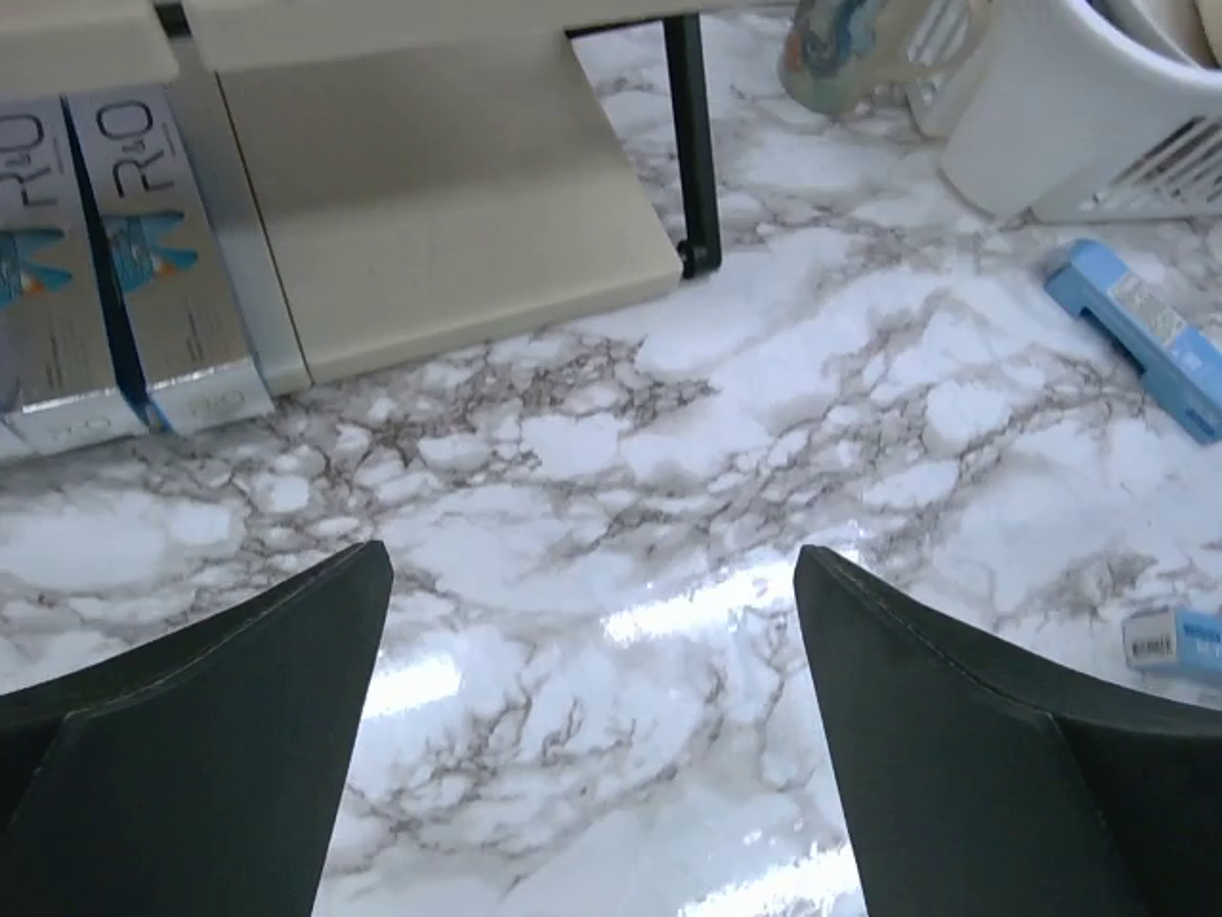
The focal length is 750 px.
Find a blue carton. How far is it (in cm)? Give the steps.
Location: (1093, 285)
Edge pixels: (1129, 358), (1176, 311)
Span in the image = sqrt((1176 - 1129)**2 + (358 - 311)**2) = 66 px
Real span ~ 4.4 cm
Depth = focal length * real span / span in the image = 750 * 4.4 / 66 = 50.0 cm
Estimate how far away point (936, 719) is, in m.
0.081
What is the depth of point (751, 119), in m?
0.562
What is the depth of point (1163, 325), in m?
0.515
